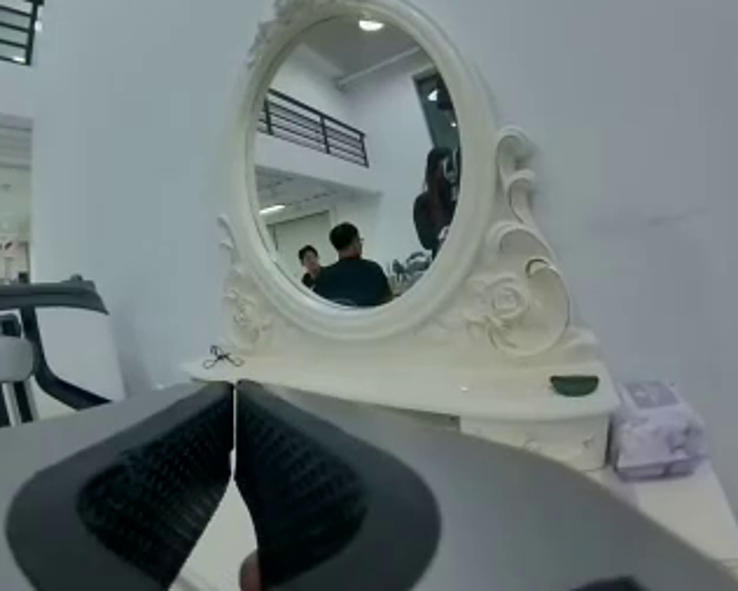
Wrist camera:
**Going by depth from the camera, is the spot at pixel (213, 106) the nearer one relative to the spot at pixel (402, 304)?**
No

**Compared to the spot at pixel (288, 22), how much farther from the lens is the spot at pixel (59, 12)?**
Along the optical axis, the spot at pixel (59, 12) is offset behind the spot at pixel (288, 22) by 64.1 cm.

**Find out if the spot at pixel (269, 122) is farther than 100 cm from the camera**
No

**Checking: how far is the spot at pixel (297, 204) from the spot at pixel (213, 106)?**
The distance from the spot at pixel (297, 204) to the spot at pixel (213, 106) is 36.0 cm.

